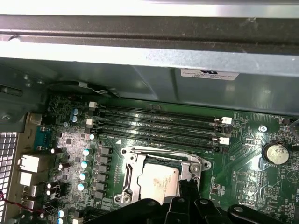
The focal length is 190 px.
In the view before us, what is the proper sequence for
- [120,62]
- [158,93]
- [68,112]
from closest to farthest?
[120,62], [158,93], [68,112]

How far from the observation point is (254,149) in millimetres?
190

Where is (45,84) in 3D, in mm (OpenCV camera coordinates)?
(-106, -32, 189)

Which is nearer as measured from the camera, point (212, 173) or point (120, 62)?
point (120, 62)

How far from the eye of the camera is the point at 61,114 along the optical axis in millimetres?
237

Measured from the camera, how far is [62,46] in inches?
2.90

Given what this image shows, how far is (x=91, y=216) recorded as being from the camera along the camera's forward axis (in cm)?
21.4

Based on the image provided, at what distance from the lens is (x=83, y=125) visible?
9.01 inches

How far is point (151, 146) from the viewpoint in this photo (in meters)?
0.210

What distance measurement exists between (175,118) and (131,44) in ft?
0.484

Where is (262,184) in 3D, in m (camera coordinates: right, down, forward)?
(0.115, 0.070, 0.186)

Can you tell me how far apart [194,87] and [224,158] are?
0.333 feet

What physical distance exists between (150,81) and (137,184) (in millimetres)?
122

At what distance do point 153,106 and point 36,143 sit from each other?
0.499 feet

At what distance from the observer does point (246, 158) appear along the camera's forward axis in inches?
7.52

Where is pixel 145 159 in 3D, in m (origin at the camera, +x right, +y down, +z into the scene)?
(-0.003, 0.049, 0.206)

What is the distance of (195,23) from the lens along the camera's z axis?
0.207 feet

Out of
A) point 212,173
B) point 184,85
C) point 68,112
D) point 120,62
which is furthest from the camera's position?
point 68,112

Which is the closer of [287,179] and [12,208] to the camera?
[287,179]

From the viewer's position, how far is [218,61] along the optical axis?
0.062 metres

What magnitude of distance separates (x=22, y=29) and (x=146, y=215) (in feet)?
0.340

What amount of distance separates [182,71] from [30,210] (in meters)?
0.241
